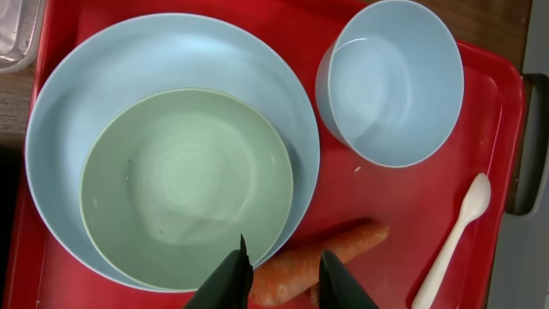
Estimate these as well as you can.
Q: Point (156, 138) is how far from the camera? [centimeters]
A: Roughly 21.8 centimeters.
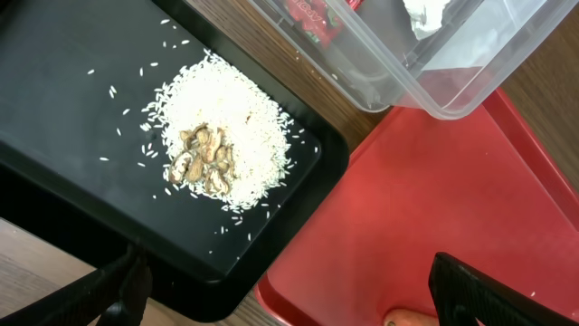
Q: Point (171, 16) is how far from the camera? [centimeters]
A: Roughly 22.0 centimeters.
